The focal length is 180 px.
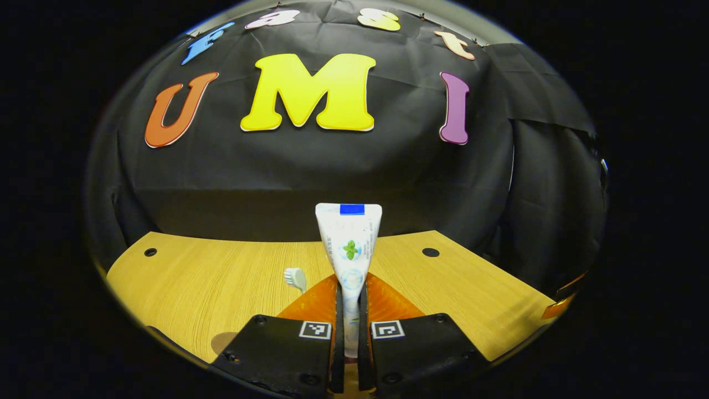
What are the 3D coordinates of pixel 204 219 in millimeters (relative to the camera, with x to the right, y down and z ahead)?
(-452, 56, 398)

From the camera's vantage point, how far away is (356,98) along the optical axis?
16.01 inches

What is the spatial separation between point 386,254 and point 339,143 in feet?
1.201

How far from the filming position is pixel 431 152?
50.6cm

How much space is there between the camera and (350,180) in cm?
48.5

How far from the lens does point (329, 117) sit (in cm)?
41.2

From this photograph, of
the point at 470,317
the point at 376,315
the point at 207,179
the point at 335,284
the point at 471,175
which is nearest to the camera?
the point at 376,315

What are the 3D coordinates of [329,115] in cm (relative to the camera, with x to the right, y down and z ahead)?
(-6.3, -26.2, 41.1)

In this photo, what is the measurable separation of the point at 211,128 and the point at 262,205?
309mm

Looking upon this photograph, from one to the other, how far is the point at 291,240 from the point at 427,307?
42.1cm

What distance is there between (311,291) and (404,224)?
20.59 inches

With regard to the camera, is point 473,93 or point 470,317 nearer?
point 470,317

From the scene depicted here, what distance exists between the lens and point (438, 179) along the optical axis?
1.818 ft

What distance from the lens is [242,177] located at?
0.405 metres

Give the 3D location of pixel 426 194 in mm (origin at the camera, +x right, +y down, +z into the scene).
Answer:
(248, -33, 565)

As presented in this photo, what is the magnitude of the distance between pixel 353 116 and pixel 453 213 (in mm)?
541

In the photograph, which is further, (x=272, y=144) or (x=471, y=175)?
(x=471, y=175)

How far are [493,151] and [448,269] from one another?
597 millimetres

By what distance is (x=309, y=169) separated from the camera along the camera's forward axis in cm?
44.7

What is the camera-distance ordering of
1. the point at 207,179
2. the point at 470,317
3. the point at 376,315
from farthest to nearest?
1. the point at 207,179
2. the point at 470,317
3. the point at 376,315

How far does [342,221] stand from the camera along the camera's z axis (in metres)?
0.112

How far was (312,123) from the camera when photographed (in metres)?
0.412

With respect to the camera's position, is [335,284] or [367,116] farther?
[367,116]
